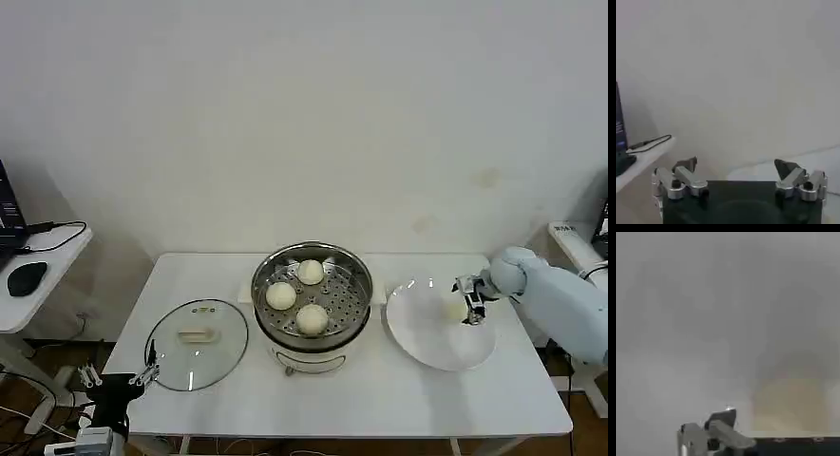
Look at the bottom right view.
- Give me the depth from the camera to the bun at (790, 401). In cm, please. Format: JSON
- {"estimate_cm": 24.8}
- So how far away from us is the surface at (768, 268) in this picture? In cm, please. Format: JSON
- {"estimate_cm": 23.4}
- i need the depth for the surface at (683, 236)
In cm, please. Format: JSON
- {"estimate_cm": 22.2}
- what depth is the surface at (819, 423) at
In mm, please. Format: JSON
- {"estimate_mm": 255}
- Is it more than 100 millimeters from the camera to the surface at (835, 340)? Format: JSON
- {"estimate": true}
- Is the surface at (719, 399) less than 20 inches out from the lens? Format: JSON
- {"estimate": true}
